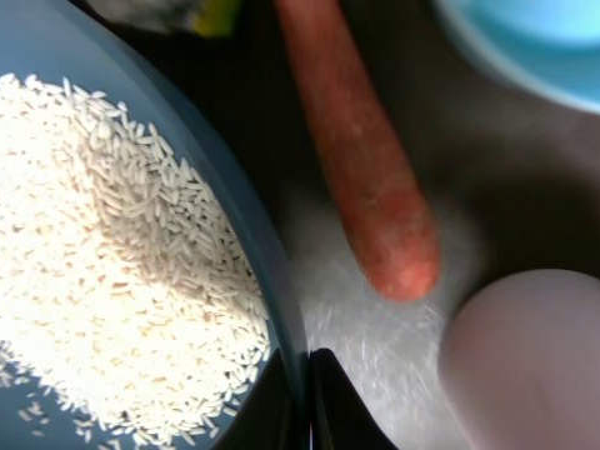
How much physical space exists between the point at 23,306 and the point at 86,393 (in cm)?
4.2

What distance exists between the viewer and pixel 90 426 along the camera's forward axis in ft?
0.512

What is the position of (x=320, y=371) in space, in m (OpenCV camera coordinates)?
(0.004, 0.029, 0.079)

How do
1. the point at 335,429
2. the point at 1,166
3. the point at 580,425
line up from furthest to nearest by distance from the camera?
the point at 1,166 → the point at 580,425 → the point at 335,429

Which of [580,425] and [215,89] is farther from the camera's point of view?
[215,89]

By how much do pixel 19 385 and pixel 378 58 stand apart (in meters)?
0.188

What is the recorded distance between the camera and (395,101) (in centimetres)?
14.6

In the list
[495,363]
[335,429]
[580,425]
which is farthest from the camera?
[495,363]

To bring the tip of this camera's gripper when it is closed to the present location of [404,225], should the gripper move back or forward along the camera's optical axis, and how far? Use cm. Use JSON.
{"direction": "forward", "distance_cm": 3.0}

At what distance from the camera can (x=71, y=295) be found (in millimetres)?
153

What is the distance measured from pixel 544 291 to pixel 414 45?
9.5 cm

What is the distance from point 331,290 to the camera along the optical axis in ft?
0.527

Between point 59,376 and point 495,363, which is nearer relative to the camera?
point 495,363

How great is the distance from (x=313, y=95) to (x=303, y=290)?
0.075m

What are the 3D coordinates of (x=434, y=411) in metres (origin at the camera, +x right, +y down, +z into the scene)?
(0.054, 0.076, 0.163)

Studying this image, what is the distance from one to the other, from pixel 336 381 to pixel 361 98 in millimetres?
88

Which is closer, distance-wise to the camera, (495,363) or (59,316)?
(495,363)

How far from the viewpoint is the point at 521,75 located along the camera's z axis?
0.123 metres

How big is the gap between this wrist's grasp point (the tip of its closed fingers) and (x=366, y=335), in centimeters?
7.3

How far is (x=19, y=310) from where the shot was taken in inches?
6.25

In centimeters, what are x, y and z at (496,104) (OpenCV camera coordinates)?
(6.9, -4.2, 14.2)

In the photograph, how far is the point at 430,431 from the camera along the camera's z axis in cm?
16.5

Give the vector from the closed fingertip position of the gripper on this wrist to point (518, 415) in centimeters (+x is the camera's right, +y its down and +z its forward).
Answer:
(5.8, 1.5, 0.9)

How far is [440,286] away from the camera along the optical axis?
15.5 cm

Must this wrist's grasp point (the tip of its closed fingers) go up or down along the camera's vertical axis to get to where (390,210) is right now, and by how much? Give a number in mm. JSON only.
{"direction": "up", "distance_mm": 39}

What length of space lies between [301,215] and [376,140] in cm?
4.4

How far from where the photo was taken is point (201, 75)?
0.498 feet
